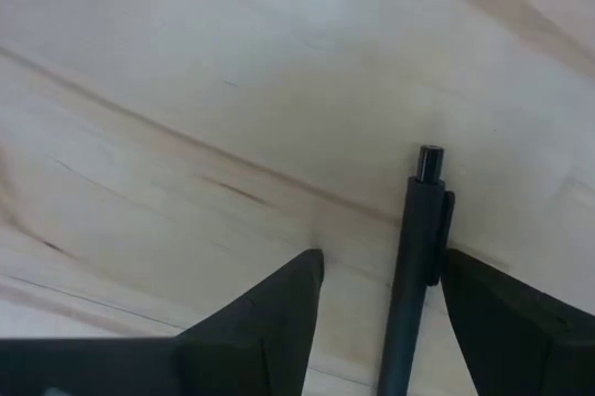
Seen from the wrist camera, the pen is offset from the fingertips by 0.3 inches to the right.
The up/down offset of the pen from the tool axis, in the gripper frame, is 0.1 inches down.
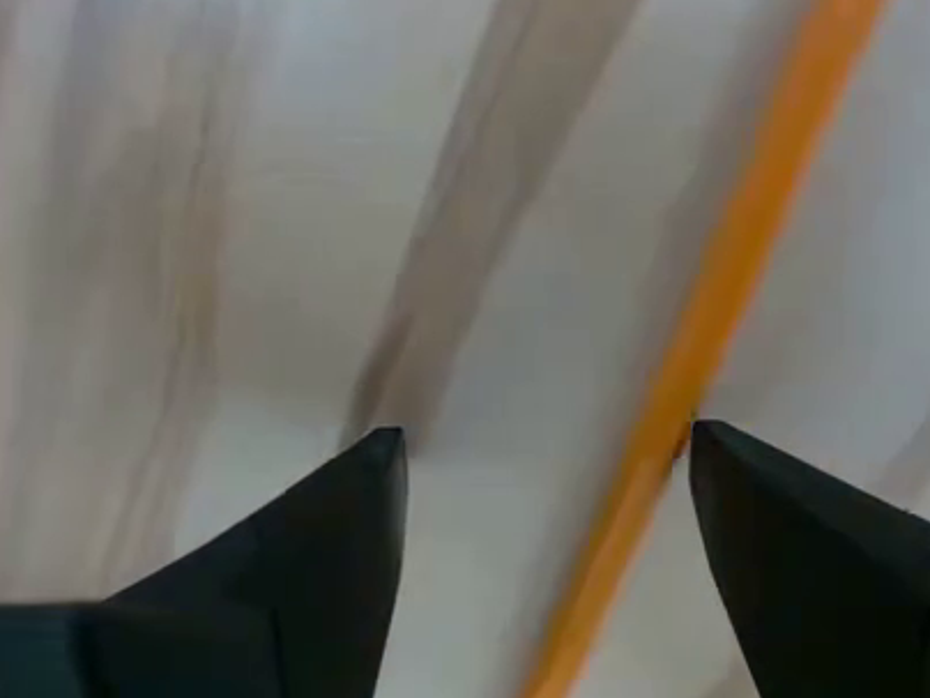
Seen from the wrist camera, the orange pencil at (744, 206) is offset from the fingertips by 1.1 inches to the right.
The up/down offset of the orange pencil at (744, 206) from the tool axis, in the gripper frame, is 1.4 inches up.
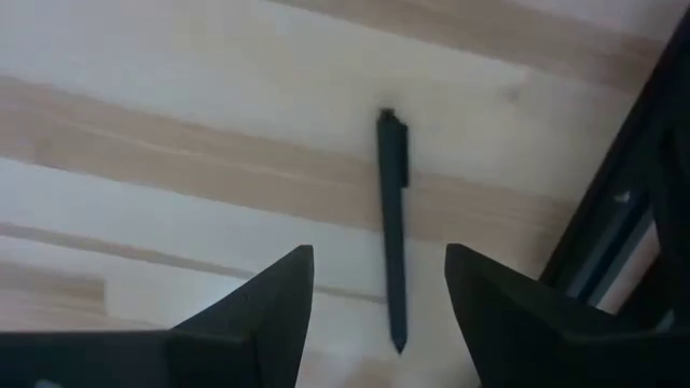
Seen from the wrist camera, the pen at (392, 225) is offset from the fingertips by 0.5 inches to the right.
